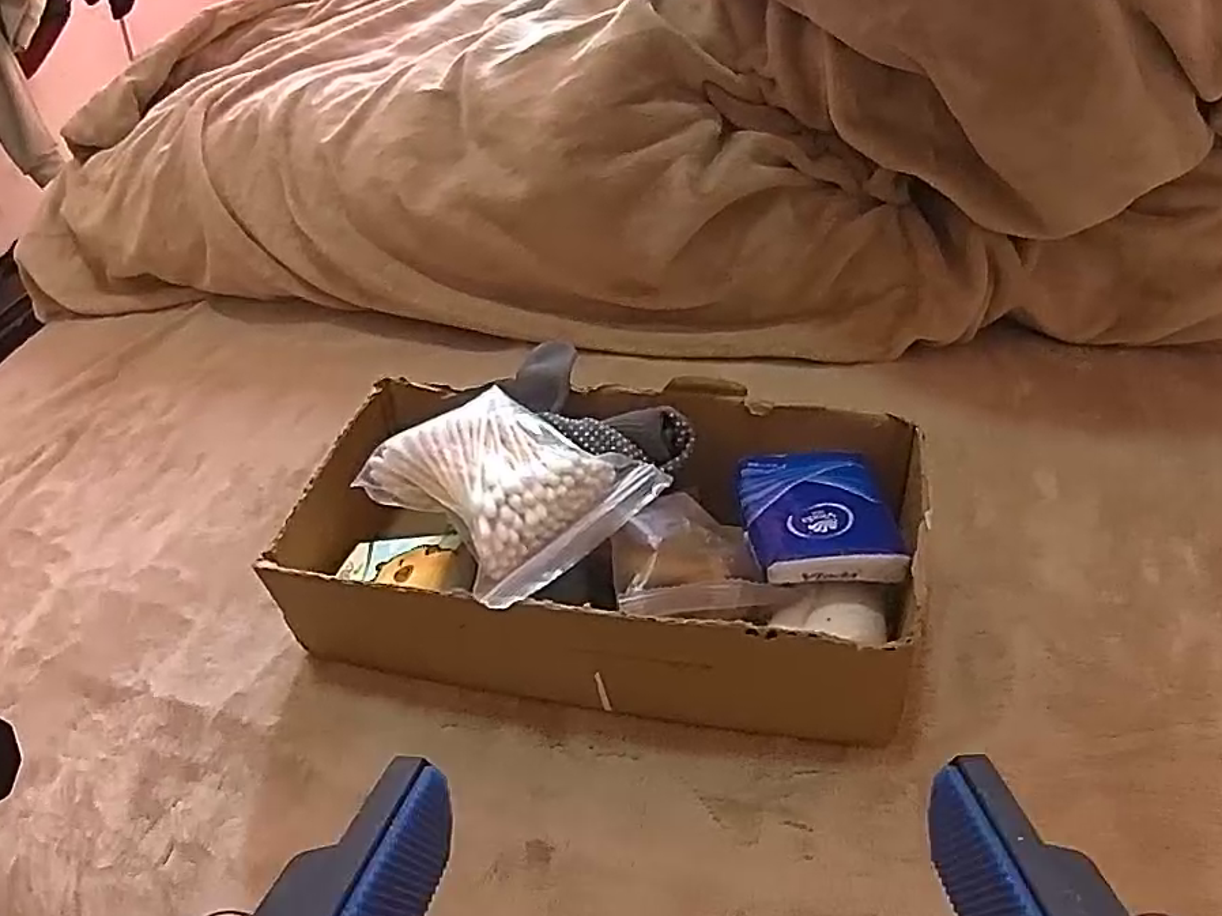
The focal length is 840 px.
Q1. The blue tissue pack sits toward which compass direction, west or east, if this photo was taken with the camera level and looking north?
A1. east

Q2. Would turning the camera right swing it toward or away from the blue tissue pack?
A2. toward

